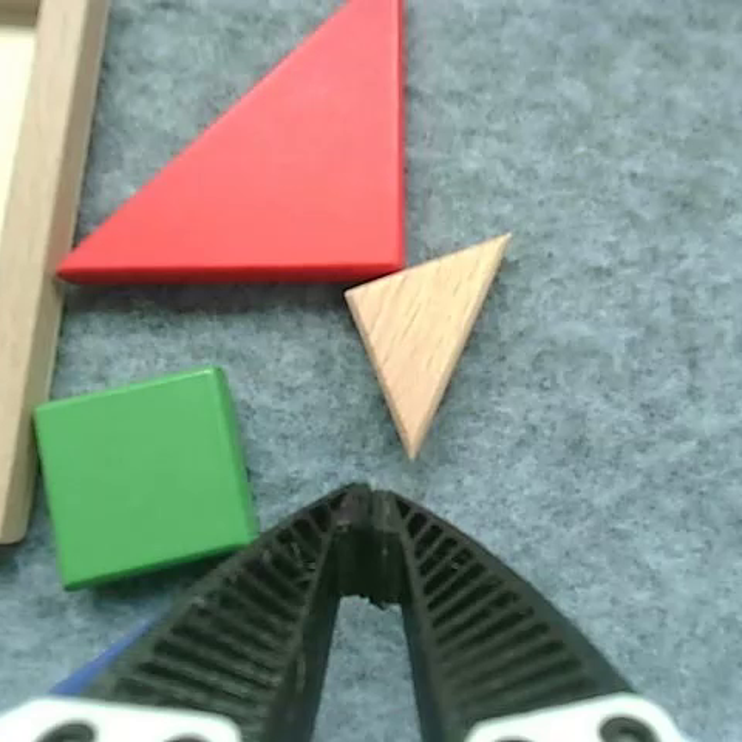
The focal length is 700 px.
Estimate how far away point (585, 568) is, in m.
0.135
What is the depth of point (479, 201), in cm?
14.6
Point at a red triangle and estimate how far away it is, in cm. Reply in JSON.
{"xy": [286, 192], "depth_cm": 13.7}
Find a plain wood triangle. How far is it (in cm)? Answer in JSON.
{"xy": [418, 313], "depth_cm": 13.1}
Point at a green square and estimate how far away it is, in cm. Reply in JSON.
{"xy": [142, 459], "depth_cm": 12.8}
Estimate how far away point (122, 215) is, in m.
0.136
